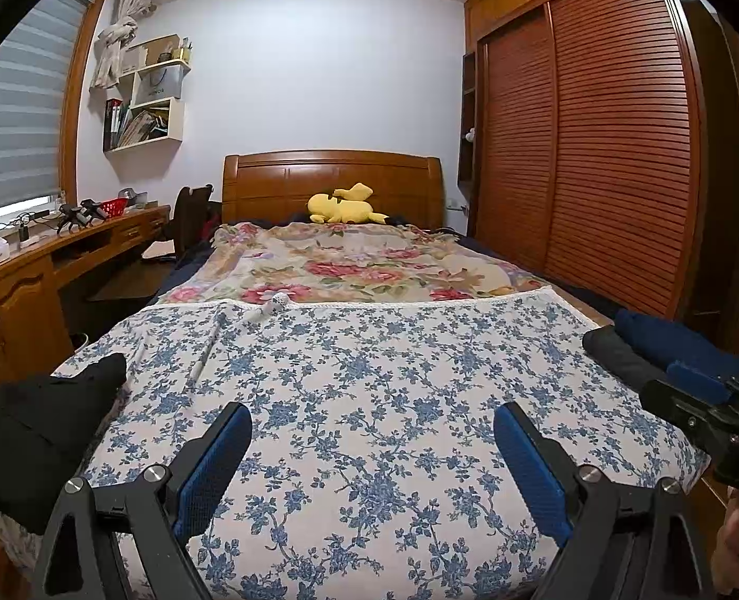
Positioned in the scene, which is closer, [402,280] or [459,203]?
[402,280]

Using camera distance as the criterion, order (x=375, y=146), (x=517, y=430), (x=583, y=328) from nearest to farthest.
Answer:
(x=517, y=430) < (x=583, y=328) < (x=375, y=146)

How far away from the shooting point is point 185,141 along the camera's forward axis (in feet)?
5.405

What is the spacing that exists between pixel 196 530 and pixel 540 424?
490 millimetres

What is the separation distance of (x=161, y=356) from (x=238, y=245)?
967 mm

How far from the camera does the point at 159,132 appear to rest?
4.770ft

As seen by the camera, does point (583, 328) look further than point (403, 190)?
No

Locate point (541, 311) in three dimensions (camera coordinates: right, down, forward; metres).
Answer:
(0.475, 0.024, 0.810)

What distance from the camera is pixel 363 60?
1.676 meters

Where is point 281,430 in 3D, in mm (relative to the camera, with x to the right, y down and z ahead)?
(-122, 178, 411)

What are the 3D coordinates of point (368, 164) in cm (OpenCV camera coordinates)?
(-0.4, -85.0, 190.8)

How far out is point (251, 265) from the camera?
117.2 cm

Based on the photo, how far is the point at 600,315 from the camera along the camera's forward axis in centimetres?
73.6

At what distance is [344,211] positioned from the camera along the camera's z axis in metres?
1.753

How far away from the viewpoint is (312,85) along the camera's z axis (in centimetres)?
169.6

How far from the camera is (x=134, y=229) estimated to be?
1367 mm

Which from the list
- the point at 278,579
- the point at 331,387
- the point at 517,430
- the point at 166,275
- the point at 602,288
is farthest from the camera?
the point at 166,275

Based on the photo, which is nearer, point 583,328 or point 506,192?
point 583,328

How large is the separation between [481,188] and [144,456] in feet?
6.272

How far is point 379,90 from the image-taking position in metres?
1.782

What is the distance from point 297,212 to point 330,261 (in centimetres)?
67.2

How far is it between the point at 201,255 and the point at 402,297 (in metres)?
0.917

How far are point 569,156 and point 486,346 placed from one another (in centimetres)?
89.7
